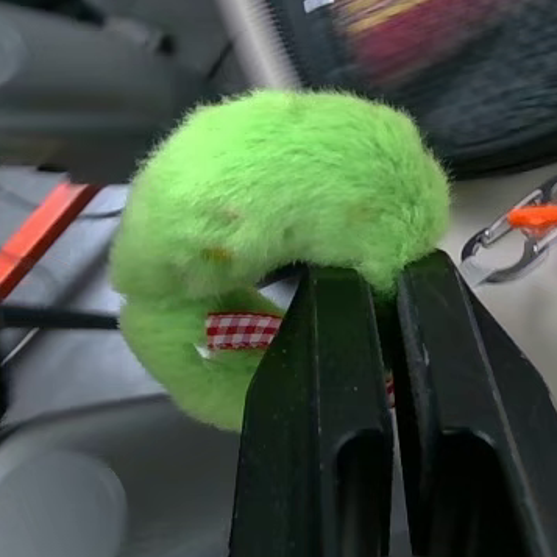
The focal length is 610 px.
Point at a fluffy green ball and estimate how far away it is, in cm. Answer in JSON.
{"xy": [273, 208], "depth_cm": 8.4}
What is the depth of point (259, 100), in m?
0.091
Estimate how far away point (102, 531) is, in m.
0.232
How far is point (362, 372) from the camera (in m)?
0.065
